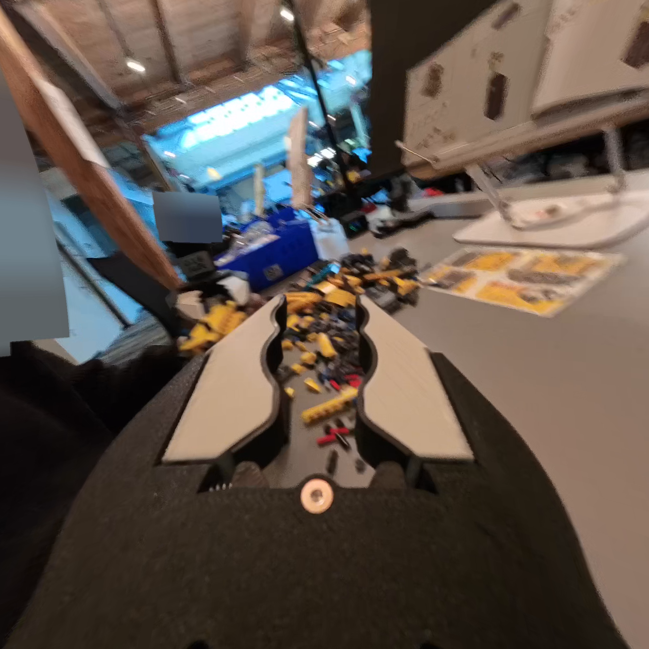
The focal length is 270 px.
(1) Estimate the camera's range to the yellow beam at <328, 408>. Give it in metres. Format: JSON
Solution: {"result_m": 0.247}
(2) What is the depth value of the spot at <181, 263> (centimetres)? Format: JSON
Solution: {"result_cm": 35.9}
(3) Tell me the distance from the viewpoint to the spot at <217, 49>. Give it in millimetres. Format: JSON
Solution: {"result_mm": 4688}
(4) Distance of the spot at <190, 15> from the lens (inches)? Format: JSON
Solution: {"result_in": 147.9}
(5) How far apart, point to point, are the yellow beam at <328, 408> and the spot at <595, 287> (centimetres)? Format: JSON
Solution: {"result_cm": 27.9}
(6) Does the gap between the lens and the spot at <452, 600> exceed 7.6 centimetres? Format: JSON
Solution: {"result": false}
